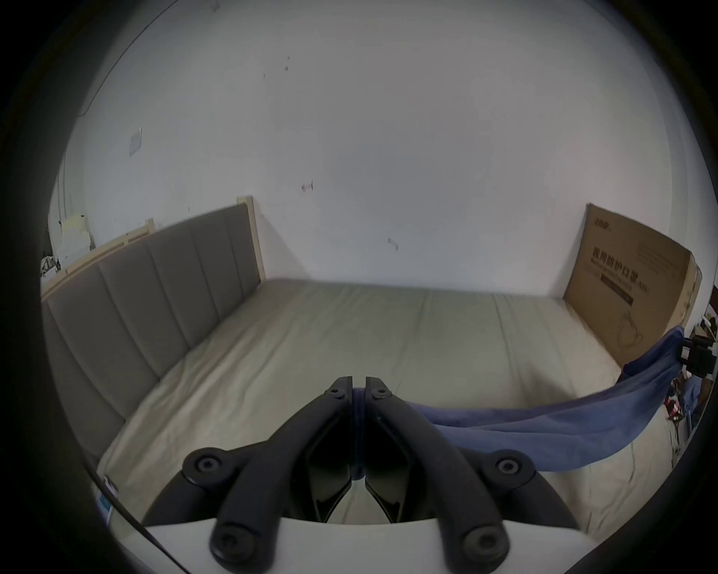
Input: So which is further, the point at (511, 418) or the point at (282, 307)?
Output: The point at (282, 307).
Input: Which lies at a shorter distance from the camera: the point at (447, 272) or the point at (325, 419)?
Output: The point at (325, 419).
Input: How far apart are the point at (325, 419) and the point at (212, 345) in real space, point to point, in cm?
Output: 63.6 cm.
Input: Tell me the distance from the camera to the point at (500, 150). [cm]
Output: 55.2 cm.
Input: Estimate, in the real 3D scene, the distance from the point at (500, 150) to the point at (447, 272). [cm]
Output: 53.5 cm.
